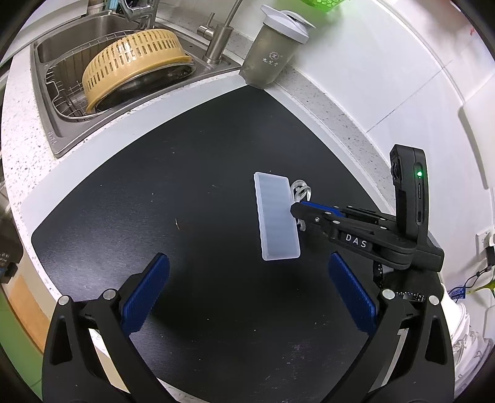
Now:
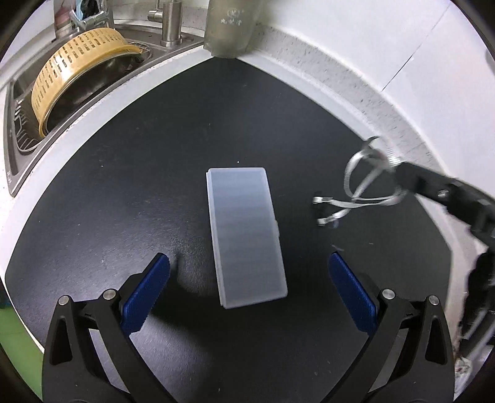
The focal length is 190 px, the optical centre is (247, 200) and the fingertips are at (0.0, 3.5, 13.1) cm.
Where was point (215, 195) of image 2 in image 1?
[261, 191]
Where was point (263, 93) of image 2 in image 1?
[280, 122]
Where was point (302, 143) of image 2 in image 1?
[307, 165]
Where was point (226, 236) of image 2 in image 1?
[269, 225]
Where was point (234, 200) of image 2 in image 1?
[272, 196]
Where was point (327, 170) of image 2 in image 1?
[321, 189]
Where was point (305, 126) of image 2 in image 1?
[309, 154]
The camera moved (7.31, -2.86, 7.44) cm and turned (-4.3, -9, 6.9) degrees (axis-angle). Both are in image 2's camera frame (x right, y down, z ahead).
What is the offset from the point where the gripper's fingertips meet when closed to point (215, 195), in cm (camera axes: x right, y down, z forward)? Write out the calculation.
In image 1: (261, 191)
Lens distortion: small
With the camera's turn undone = (261, 191) rotated by (4.3, 9, -6.9) degrees = (290, 173)
Parallax in x = 290 − 215 = 75 px
Pixels from centre = 290 − 247 = 43 px
Depth = (focal length × move right − pixels from centre × move ahead) ÷ parallax = (190 × 7.31 − 43 × 7.44) ÷ 75 = (1388.9 − 319.92) ÷ 75 = 1068.98 ÷ 75 = 14.3 cm
Right of the camera = (x − centre x) × depth ÷ focal length = (215 − 247) × 14.3 ÷ 190 = -2.4 cm
Down from the camera = (y − centre y) × depth ÷ focal length = (195 − 200) × 14.3 ÷ 190 = -0.4 cm
From the fingertips = (right, down, depth) − fingertips = (-2.4, -0.4, 14.3) − (0.0, 3.5, 13.1) = (-2.4, -3.9, 1.2) cm
Would the fingertips close on that exact spot? no
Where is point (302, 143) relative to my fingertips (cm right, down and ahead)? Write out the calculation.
In image 1: (307, 165)
Lens distortion: small
With the camera's turn undone = (307, 165) rotated by (4.3, 9, -6.9) degrees = (337, 138)
Parallax in x = 337 − 302 = 35 px
Pixels from centre = 337 − 247 = 90 px
Depth = (focal length × move right − pixels from centre × move ahead) ÷ parallax = (190 × 7.31 − 90 × 7.44) ÷ 35 = (1388.9 − 669.6) ÷ 35 = 719.3 ÷ 35 = 20.6 cm
Right of the camera ≈ 6.4 cm
Down from the camera ≈ -6.6 cm
From the fingertips = (right, down, depth) − fingertips = (6.4, -6.6, 20.6) − (0.0, 3.5, 13.1) = (6.4, -10.1, 7.5) cm
Would the fingertips close on that exact spot? no
